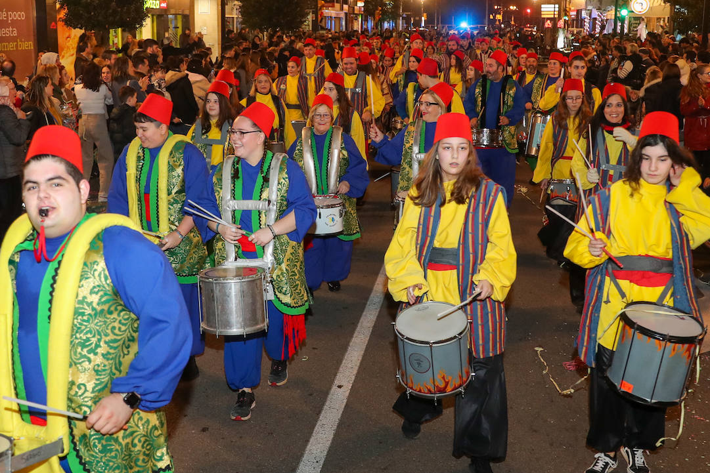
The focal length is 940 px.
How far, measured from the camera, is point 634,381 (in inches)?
187

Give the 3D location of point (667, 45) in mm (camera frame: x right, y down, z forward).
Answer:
(9069, -5552, 27553)

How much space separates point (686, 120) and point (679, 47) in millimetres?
13139

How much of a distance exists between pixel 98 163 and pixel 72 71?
10873 millimetres

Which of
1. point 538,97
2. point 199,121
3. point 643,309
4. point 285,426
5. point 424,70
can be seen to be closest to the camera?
point 643,309

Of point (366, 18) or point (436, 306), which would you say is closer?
point (436, 306)

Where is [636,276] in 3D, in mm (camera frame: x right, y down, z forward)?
(1534, 218, 5187)

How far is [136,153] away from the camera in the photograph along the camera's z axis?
21.2 feet

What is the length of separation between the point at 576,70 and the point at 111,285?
11765 millimetres

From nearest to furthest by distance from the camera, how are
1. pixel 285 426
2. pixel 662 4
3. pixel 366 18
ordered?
1. pixel 285 426
2. pixel 662 4
3. pixel 366 18

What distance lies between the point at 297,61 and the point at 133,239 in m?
12.7

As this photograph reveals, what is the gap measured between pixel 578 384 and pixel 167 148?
3354 millimetres

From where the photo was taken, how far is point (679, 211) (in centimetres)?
525

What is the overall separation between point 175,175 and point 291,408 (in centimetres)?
179

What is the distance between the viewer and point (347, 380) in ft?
23.0

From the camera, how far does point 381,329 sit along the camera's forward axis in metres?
8.21

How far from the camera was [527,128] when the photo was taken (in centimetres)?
1252

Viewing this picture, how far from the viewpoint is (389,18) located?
75.1 m

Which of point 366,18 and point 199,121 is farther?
point 366,18

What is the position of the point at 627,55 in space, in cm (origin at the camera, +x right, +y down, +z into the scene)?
(617, -411, 2148)

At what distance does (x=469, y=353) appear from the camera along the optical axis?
17.0 feet

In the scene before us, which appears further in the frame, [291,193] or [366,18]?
[366,18]

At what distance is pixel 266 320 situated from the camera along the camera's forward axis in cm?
586
